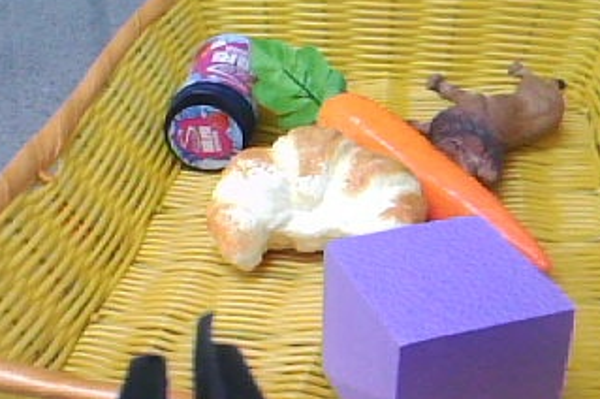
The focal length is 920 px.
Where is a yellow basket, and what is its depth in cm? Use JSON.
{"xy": [78, 266], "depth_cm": 40.5}
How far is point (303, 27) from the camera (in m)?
0.581
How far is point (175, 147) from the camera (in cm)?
49.6
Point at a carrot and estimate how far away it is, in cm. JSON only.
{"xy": [358, 115], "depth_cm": 46.6}
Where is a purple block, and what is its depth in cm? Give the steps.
Pixel: (446, 330)
Edge pixels: (324, 298), (569, 343)
Size in the image = sqrt((569 - 324)^2 + (343 - 298)^2) = 249 px
True size: about 8.0 cm
Depth = focal length * true size / size in the image = 920 * 8.0 / 249 = 29.6 cm
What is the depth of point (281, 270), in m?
0.422
